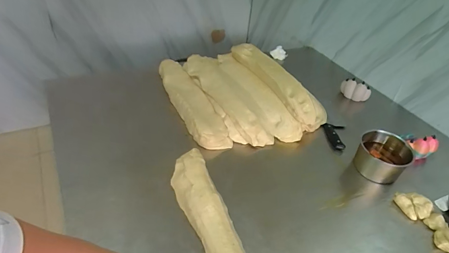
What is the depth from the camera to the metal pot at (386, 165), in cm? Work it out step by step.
Opposite edges: (359, 142), (412, 163)
Actual size parallel to the image plane ≈ 17.3 cm
Size in the image = √((412 - 359)² + (163 - 142)²) = 57 px
Focal length ≈ 280 px
Depth = focal length · actual size / size in the image = 280 · 17.3 / 57 = 85.0 cm
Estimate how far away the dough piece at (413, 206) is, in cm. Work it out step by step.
Opposite edges: (394, 196), (430, 214)
Actual size parallel to the image plane ≈ 11.2 cm
Size in the image = √((430 - 394)² + (214 - 196)²) = 40 px
Depth = focal length · actual size / size in the image = 280 · 11.2 / 40 = 78.4 cm
